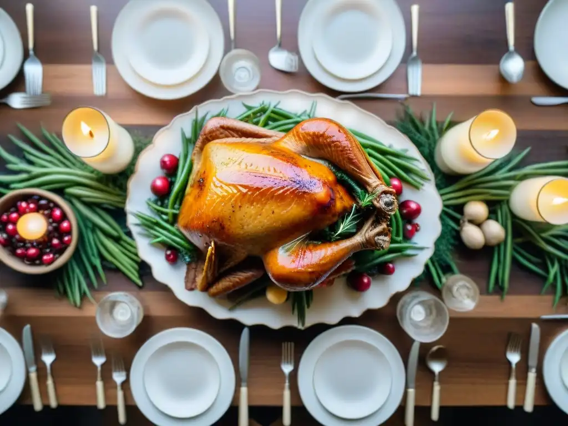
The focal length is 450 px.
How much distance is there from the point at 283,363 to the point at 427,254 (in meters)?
0.59

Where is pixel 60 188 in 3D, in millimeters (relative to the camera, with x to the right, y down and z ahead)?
(-735, -81, 1488)

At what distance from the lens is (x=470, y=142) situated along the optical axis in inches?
52.7

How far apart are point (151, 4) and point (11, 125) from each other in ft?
2.07

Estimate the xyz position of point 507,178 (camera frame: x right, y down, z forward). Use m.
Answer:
(0.75, -0.12, 1.51)

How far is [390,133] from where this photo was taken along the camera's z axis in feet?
4.69

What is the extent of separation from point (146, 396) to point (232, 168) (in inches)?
33.2

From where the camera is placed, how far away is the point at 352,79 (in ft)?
4.87

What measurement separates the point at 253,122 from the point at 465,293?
0.87 meters

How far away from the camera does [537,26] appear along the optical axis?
1.51 metres

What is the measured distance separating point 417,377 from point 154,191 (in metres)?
1.07

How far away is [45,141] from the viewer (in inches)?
60.3

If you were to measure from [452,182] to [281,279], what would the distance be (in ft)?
2.37

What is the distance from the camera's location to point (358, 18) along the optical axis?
59.0 inches

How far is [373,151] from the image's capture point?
1412 millimetres

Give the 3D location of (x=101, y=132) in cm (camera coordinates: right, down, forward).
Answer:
(-55, -24, 135)

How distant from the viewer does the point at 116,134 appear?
1.35 meters

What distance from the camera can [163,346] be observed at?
1.47 m
